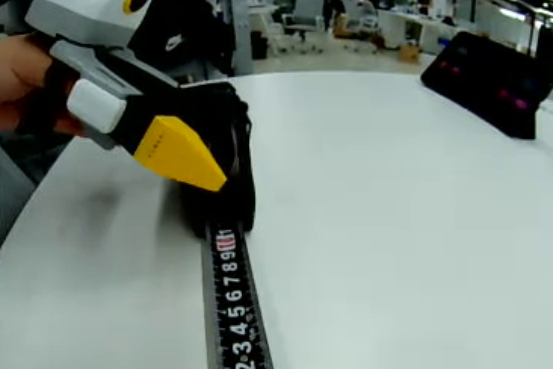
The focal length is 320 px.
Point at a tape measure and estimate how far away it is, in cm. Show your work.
Pixel: (234, 318)
Edge pixels: (209, 327), (261, 318)
Size in pixels = sqrt((261 - 209)**2 + (327 - 318)**2) = 53 px
Actual size ~ 2.4 cm
Depth = focal length * actual size / size in pixels = 320 * 2.4 / 53 = 14.5 cm
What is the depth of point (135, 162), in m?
0.31
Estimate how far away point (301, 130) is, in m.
0.34
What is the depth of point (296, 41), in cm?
410.2
